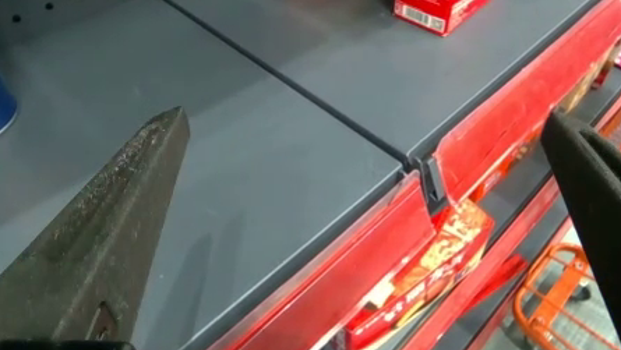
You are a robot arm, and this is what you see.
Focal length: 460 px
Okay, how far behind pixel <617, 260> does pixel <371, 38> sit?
23.9 centimetres
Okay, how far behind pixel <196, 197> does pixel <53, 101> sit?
4.9 centimetres
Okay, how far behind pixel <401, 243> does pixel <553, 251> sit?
73.9 centimetres
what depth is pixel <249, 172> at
25.5 centimetres
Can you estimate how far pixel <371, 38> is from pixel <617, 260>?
26.7 centimetres
